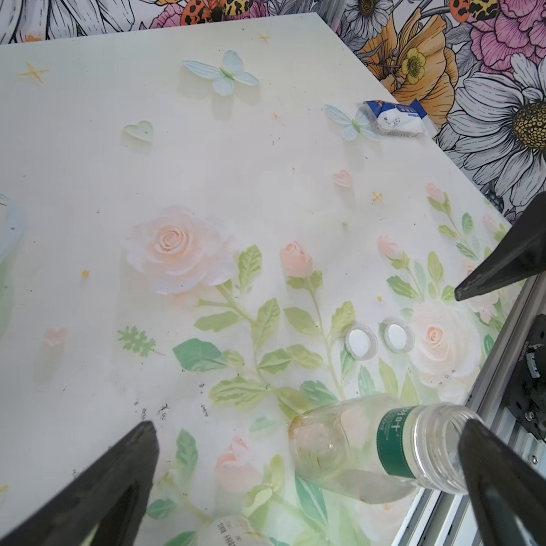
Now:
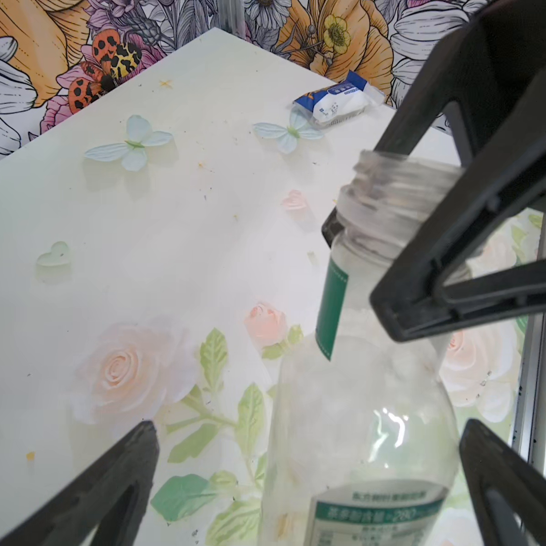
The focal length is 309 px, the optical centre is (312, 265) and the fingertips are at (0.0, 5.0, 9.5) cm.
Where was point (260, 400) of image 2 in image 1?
[277, 313]
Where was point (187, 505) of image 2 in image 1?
[201, 363]
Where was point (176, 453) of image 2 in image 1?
[201, 322]
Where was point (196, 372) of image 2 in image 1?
[233, 271]
